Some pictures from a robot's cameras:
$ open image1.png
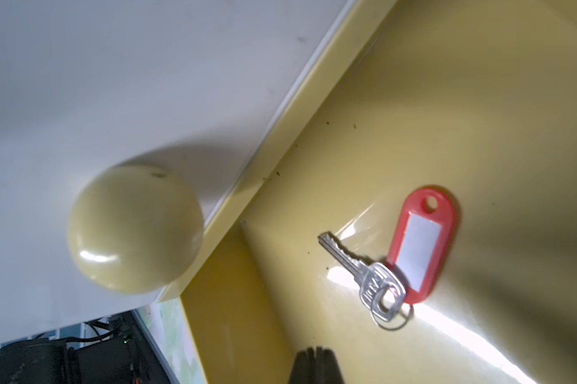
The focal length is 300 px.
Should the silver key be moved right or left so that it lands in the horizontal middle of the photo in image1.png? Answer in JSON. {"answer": "left"}
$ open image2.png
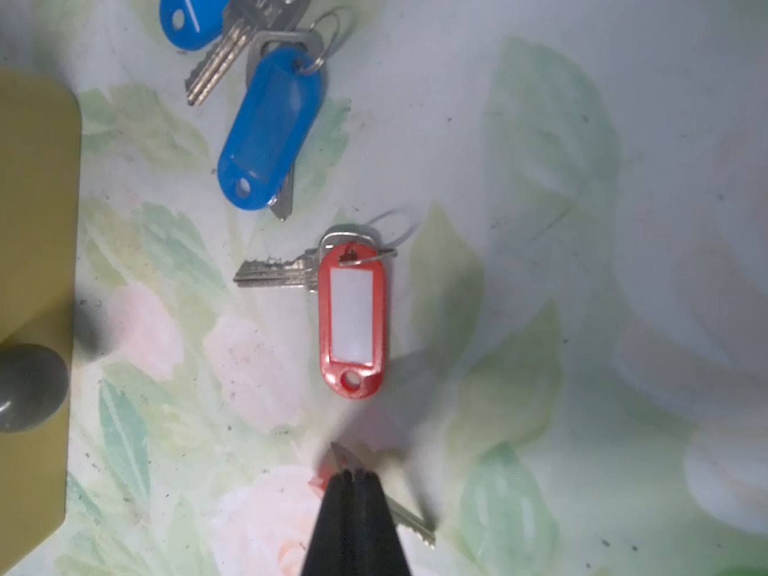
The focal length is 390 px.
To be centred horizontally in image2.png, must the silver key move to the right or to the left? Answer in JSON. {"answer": "right"}
